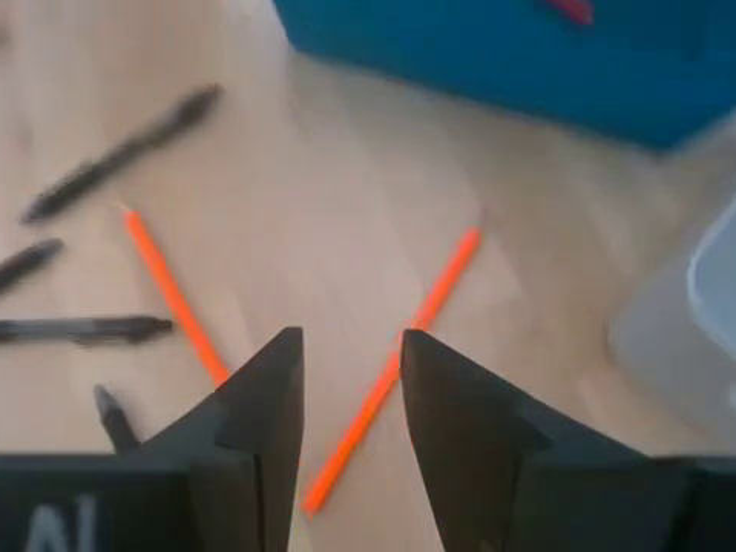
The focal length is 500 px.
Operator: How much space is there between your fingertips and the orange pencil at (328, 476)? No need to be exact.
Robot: 14 centimetres, roughly.
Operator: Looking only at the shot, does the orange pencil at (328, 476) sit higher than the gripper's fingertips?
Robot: No.
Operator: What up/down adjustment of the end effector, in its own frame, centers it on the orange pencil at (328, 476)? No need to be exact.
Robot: You'd move 11 centimetres down.
